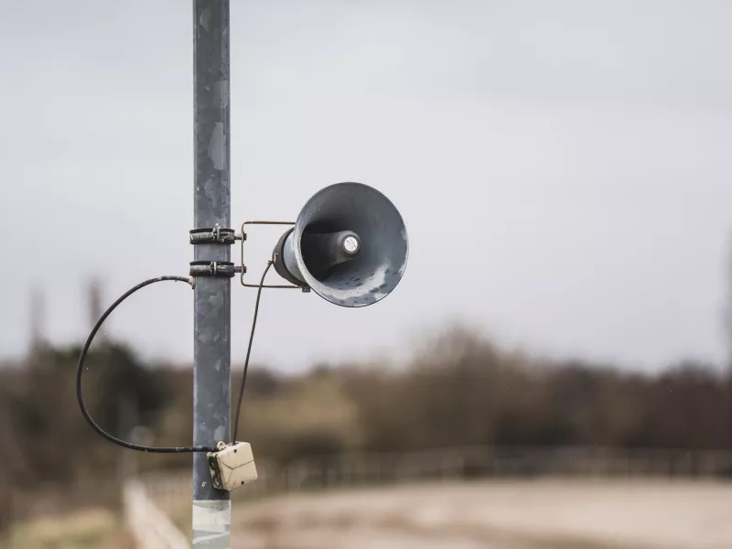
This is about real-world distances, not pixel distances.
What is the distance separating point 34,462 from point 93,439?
2.94m

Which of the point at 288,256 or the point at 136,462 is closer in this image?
the point at 288,256

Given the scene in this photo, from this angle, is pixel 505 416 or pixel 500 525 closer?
pixel 500 525

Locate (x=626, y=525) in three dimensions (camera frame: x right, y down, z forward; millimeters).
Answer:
(5821, 5616, 23659)

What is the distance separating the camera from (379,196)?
365cm

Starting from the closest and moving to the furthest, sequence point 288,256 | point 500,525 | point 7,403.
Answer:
point 288,256 < point 500,525 < point 7,403

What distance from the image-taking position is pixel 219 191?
3.62 meters

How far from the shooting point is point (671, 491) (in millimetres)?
30402

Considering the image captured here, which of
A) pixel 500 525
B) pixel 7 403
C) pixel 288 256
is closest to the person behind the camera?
pixel 288 256

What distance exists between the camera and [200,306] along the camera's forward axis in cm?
359

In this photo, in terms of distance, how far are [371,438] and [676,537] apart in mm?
13661

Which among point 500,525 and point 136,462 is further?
point 136,462

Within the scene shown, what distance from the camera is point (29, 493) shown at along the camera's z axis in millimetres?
26770

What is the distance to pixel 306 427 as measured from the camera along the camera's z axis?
32.6m

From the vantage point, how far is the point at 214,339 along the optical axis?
3553mm

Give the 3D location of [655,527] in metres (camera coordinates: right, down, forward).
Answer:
(6.45, 5.63, 23.54)

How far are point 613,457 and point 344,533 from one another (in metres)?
12.8

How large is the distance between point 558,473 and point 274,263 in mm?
31605

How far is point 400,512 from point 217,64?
2497 centimetres

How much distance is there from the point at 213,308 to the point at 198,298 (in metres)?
0.07

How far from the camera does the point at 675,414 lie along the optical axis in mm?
32801

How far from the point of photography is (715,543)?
21321 millimetres

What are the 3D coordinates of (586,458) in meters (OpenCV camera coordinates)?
(7.09, 5.91, 33.95)
